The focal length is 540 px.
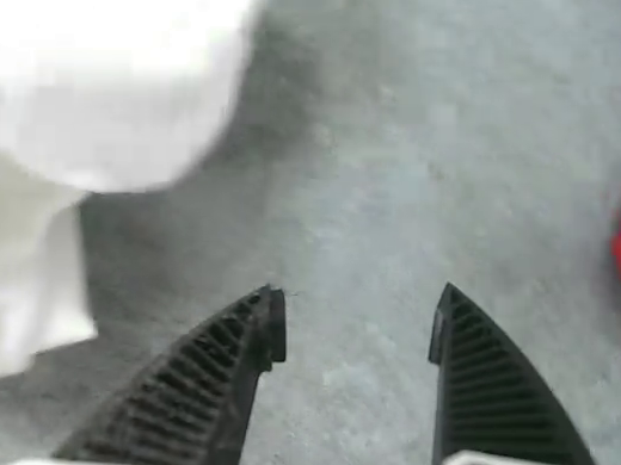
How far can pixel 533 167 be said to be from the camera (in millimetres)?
212

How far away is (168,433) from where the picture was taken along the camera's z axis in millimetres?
87

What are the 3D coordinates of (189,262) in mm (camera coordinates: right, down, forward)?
(-49, 12, 221)

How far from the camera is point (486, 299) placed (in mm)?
220

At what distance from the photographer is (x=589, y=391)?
22.5 cm

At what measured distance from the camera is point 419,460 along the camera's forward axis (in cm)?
23.1

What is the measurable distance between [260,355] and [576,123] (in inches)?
6.22

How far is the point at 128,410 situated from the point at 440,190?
0.154 m

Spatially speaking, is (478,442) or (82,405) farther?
(82,405)

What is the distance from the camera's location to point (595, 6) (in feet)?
0.666

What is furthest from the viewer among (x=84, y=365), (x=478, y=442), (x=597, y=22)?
(x=84, y=365)

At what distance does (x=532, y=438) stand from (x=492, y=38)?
6.42 inches

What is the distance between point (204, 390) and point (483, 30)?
0.172 meters

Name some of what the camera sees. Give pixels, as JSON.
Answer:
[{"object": "white shirt", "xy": [61, 95]}]

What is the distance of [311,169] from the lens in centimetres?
21.4

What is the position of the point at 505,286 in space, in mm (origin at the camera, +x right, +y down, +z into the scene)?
(79, 22, 219)

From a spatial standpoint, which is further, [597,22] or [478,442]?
[597,22]

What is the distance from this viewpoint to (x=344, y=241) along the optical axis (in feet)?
0.714
